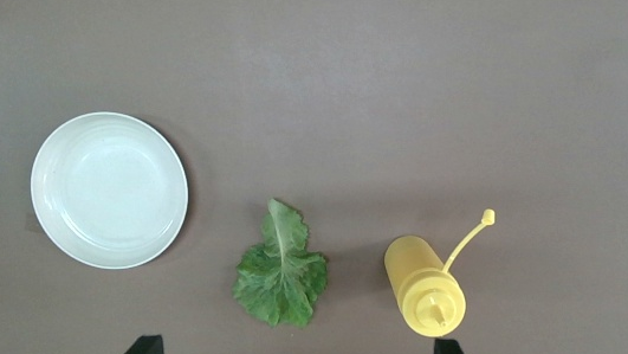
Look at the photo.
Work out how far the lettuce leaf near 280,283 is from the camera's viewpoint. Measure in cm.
~58.8 cm
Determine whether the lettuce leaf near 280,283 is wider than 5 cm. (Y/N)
Y
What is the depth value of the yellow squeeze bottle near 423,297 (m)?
~0.432 m
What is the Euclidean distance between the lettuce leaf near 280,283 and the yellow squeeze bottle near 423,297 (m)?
~0.220 m
